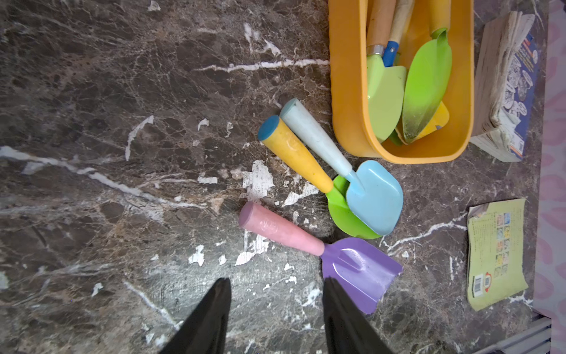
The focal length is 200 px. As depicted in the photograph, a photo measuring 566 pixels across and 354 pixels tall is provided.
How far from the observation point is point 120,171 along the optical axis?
0.17m

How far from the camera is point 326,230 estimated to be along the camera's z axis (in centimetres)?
24.3

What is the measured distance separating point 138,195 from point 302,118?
166 mm

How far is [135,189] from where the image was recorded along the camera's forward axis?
0.17m

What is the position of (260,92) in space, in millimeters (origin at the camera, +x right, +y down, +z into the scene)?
(-17, -83, 210)

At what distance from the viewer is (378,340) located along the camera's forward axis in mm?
60

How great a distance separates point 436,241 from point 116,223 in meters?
0.42

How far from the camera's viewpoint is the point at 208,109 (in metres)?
0.19

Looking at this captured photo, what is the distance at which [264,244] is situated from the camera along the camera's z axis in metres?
0.22

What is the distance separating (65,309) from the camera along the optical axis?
158 mm

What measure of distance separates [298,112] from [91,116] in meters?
0.18

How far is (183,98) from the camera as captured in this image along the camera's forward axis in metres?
0.18

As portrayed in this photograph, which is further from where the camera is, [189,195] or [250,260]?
[250,260]

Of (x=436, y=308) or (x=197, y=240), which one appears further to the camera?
(x=436, y=308)

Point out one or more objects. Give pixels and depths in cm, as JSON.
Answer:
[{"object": "blue shovel", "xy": [373, 196], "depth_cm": 25.0}, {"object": "purple shovel", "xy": [361, 269], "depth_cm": 23.5}]

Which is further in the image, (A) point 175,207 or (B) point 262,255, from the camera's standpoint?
(B) point 262,255

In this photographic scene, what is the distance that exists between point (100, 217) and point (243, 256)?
0.420 feet

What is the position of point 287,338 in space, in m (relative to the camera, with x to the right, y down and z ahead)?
(0.013, 0.174, 0.227)
